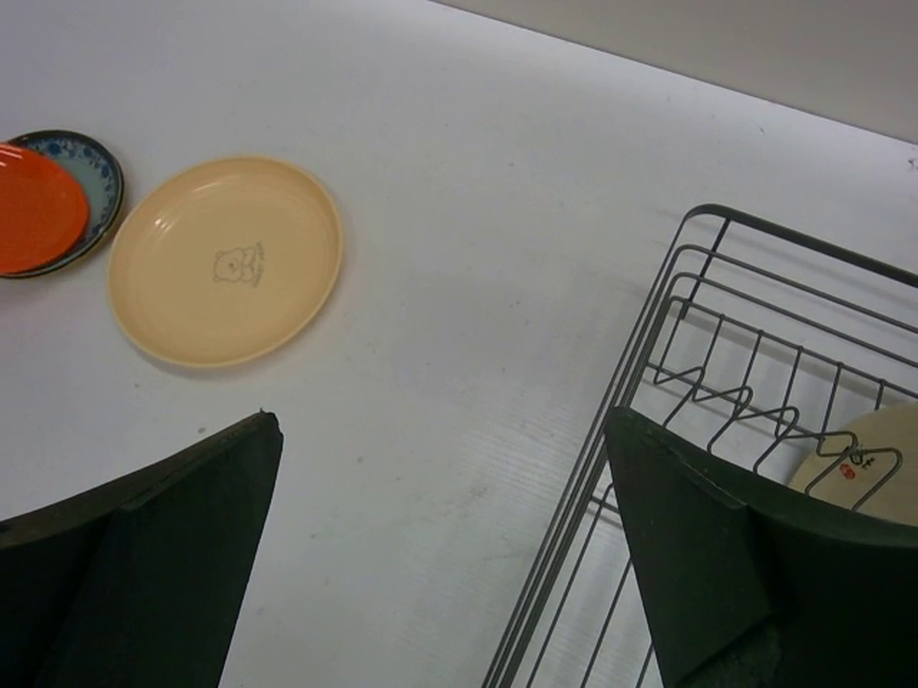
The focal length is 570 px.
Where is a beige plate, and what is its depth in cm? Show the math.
Position in the image: (224, 264)
Edge pixels: (111, 262), (340, 262)
Size in the image = 340 - 111 = 229 px
Physical size ≈ 19.3 cm
Depth = focal length · physical size / size in the image = 570 · 19.3 / 229 = 48.0 cm
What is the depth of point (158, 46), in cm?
58.6
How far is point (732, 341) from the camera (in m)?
0.444
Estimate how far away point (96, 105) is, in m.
0.561
